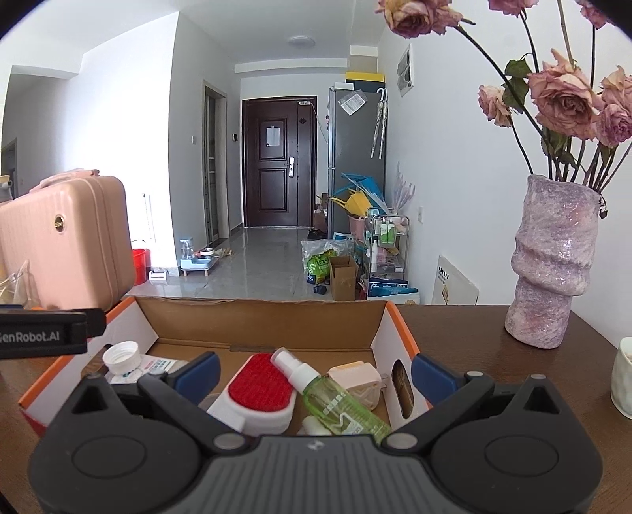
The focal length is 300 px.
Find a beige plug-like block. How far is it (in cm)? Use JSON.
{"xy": [355, 378], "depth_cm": 24.6}
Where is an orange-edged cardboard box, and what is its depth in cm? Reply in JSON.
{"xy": [398, 327], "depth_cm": 28.0}
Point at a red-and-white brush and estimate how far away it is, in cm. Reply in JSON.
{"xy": [258, 390], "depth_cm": 20.6}
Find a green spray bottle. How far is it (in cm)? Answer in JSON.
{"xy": [335, 398], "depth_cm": 21.1}
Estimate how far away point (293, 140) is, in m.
4.127
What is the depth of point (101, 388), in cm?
6.5
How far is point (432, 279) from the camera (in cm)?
142.1
